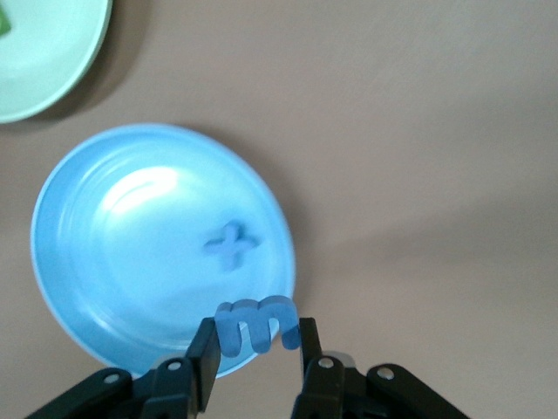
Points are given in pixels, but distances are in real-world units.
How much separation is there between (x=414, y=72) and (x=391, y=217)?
0.337ft

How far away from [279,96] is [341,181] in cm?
7.6

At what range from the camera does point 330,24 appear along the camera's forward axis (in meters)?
0.229

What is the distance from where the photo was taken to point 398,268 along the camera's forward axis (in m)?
0.258

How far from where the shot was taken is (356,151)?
9.66 inches

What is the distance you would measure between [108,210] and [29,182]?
7.5 cm

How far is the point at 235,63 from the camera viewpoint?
24.0 cm

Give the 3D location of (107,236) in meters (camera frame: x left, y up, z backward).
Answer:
(0.141, -0.021, -0.274)

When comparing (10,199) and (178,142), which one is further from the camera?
(10,199)

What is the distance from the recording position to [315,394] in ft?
0.309

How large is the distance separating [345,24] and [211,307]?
0.765 feet

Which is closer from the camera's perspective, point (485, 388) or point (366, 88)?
point (366, 88)

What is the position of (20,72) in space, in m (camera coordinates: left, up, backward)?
(0.198, 0.105, -0.254)

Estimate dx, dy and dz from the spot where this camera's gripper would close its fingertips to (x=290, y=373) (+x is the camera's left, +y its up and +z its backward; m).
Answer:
(-0.019, -0.077, -0.119)

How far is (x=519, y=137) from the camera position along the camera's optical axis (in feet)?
0.755

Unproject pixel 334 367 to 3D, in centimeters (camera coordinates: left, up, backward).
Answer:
(-1.8, -5.3, -11.2)

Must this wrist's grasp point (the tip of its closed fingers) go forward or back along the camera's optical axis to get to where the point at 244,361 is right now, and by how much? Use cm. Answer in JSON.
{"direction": "forward", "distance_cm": 8.3}

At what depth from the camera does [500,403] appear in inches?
10.88

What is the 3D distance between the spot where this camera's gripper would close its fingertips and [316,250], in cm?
10.9

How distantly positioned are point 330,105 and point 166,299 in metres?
0.202

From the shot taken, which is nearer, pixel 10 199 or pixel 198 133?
pixel 198 133

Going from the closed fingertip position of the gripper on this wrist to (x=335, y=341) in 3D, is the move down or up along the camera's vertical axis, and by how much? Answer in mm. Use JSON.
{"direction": "down", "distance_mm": 47}

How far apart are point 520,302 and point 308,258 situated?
0.164m

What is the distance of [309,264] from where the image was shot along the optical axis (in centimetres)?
26.5

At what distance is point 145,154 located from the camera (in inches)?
9.78
